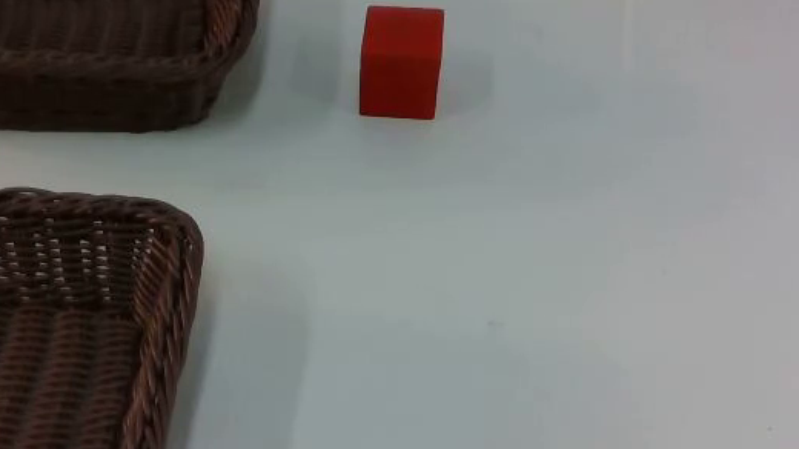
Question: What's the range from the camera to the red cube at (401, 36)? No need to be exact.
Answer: around 57cm

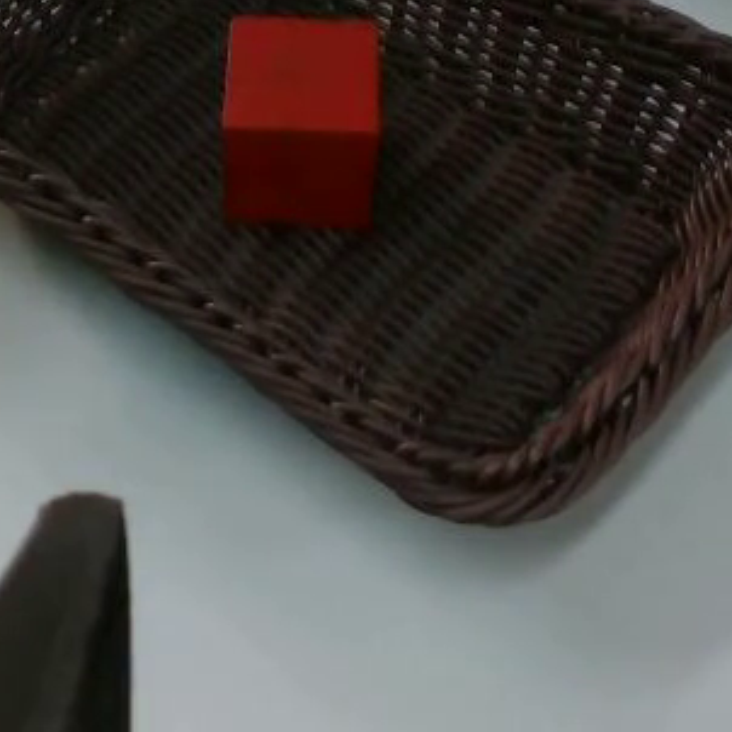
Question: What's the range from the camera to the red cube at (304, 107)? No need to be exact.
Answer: around 47cm

